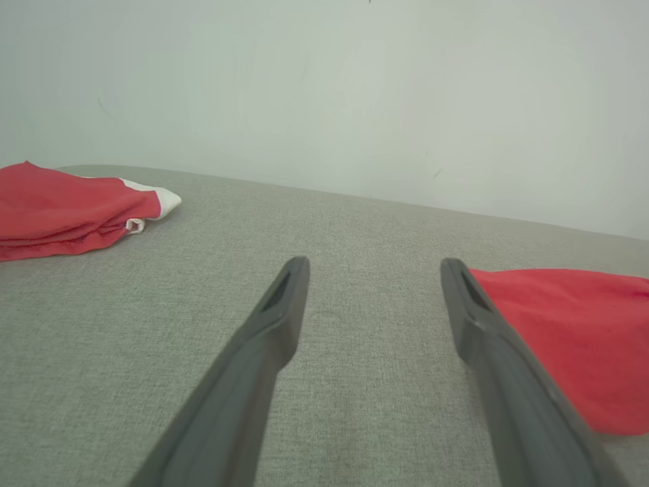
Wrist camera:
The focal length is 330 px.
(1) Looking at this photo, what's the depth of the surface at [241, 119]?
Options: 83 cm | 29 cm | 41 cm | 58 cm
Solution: 58 cm
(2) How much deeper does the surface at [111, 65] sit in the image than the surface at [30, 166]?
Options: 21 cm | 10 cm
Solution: 21 cm
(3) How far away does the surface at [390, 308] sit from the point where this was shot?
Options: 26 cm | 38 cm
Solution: 26 cm
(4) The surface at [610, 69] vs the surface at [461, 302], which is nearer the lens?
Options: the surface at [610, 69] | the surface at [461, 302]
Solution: the surface at [461, 302]
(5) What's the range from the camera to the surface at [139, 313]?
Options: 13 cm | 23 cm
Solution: 23 cm
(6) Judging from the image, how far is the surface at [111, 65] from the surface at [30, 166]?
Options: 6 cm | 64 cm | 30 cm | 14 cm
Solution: 30 cm
